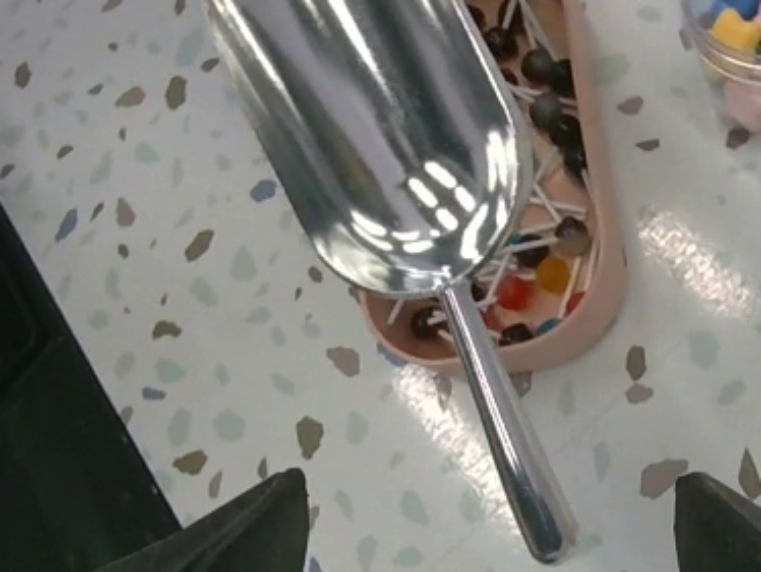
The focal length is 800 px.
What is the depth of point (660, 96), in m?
0.336
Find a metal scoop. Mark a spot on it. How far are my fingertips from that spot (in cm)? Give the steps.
Where the fingertips would meet: at (488, 492), depth ≈ 14.9 cm
Metal scoop: at (387, 123), depth ≈ 18.7 cm
Ahead = object depth - fingertip depth = 18.7 - 14.9 = 3.8 cm
Right of the fingertips ≈ -2.4 cm
Down from the fingertips ≈ -8.2 cm
Straight-line distance = √(ahead² + right² + down²) = √(3.8² + (-2.4)² + (-8.2)²) = 9.4 cm
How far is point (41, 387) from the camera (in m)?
0.435
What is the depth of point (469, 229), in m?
0.188
